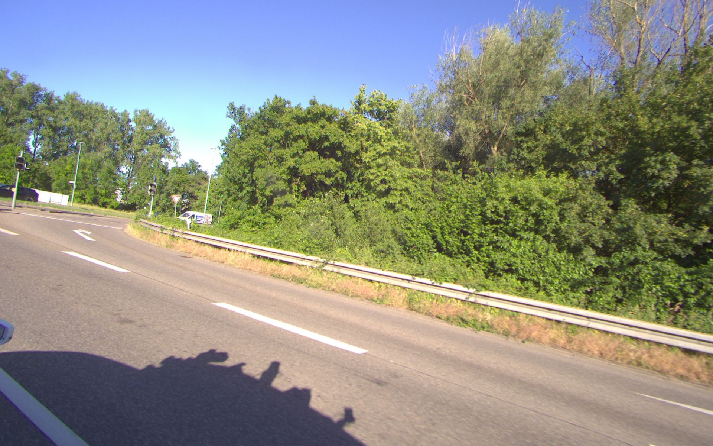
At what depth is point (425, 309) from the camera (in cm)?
839

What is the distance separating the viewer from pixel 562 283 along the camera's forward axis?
1071cm

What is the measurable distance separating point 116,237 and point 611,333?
18312mm

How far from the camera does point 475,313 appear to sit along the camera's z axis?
26.6 feet

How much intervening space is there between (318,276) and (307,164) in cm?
1430

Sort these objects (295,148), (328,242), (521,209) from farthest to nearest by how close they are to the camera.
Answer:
1. (295,148)
2. (328,242)
3. (521,209)

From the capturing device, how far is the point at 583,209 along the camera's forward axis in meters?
11.0

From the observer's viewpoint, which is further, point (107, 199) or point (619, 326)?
point (107, 199)

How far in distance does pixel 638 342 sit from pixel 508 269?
4613mm

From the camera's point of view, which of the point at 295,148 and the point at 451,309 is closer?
the point at 451,309

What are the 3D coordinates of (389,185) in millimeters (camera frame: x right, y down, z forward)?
(2202, -3225, 25650)

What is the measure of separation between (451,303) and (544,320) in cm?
192

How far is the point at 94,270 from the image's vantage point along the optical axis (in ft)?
25.7

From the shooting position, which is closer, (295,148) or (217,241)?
(217,241)

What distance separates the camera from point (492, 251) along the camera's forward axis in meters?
11.8

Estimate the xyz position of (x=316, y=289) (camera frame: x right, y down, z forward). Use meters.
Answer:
(-1.13, 1.48, 9.98)

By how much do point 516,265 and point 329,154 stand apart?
1810cm

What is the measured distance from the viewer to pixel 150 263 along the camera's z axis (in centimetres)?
1008

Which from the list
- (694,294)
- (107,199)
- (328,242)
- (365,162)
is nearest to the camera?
(694,294)

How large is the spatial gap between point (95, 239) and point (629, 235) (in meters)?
17.8

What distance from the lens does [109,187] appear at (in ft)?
257

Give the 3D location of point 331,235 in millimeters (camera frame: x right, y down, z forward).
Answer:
(-1370, 106, 18693)

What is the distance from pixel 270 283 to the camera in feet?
33.2
